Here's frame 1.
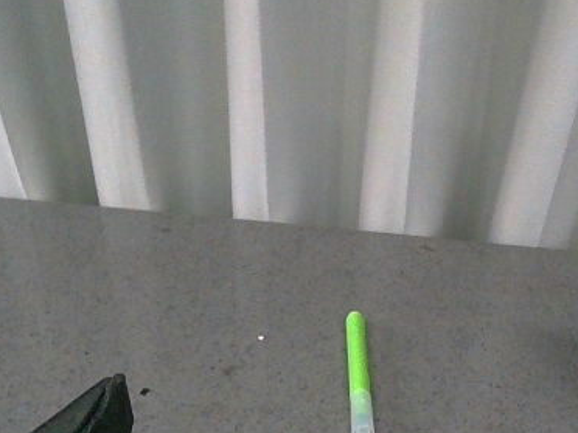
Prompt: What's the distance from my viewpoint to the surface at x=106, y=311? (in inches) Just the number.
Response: 21.5

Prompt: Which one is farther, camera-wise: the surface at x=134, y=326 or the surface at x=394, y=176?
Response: surface at x=394, y=176

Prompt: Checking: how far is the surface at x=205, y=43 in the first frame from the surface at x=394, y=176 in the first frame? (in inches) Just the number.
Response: 9.3

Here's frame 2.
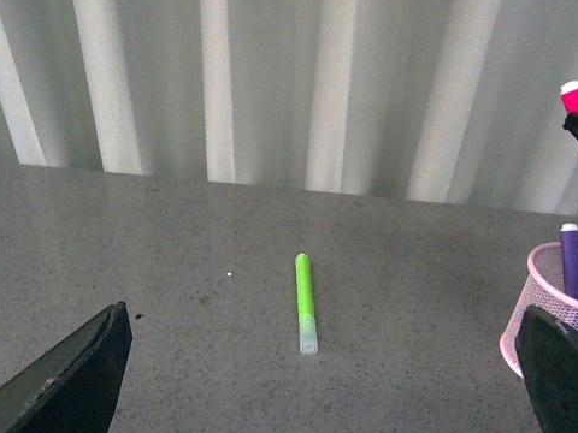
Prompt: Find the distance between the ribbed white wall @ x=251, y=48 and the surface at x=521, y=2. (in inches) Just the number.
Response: 12.4

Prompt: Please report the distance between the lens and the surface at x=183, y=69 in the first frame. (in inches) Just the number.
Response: 26.7

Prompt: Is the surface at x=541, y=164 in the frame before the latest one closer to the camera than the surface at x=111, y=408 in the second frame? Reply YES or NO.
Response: NO

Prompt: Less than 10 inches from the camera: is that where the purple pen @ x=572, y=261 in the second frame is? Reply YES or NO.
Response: NO

